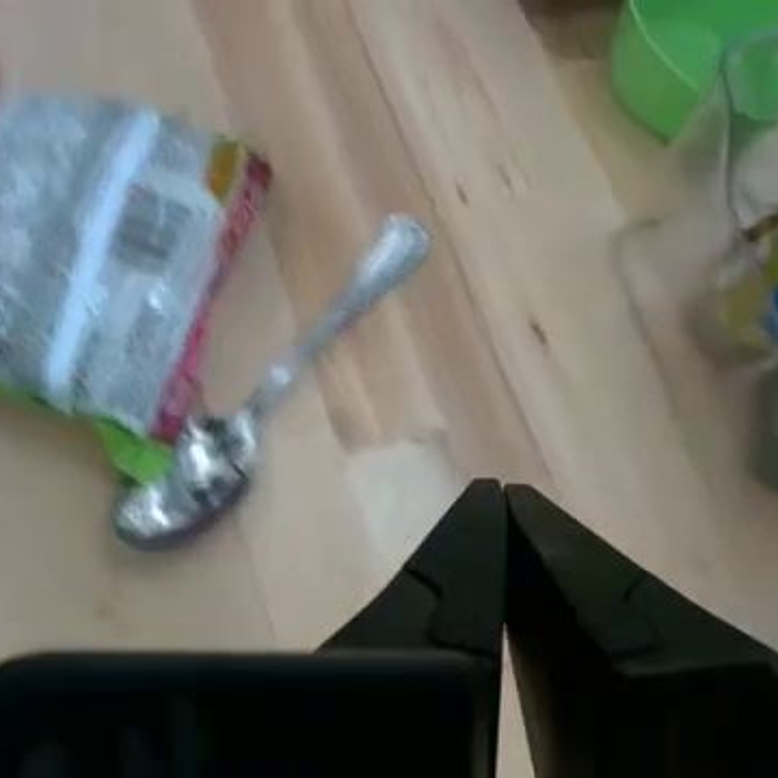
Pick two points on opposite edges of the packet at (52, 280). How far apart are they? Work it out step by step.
Actual size ~ 11.4 cm
Edge pixels: (6, 394), (126, 105)
Size in the image = sqrt((126 - 6)**2 + (394 - 105)**2) = 313 px
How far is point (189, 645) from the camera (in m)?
0.239
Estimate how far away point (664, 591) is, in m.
0.070
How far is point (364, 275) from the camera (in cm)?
30.6
